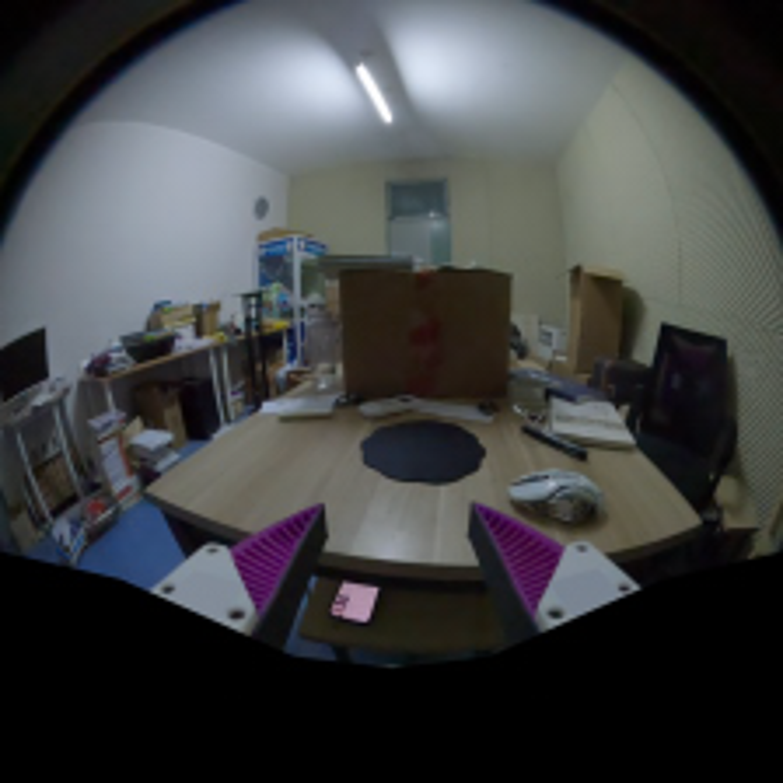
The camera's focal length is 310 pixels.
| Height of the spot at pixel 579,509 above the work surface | 0.019 m |
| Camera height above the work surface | 0.234 m |
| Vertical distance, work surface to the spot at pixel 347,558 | 0.000 m |
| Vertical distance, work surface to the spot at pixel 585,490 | 0.036 m |
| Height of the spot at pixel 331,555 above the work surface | 0.000 m |
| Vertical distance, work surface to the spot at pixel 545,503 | 0.020 m |
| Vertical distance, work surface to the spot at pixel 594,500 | 0.028 m |
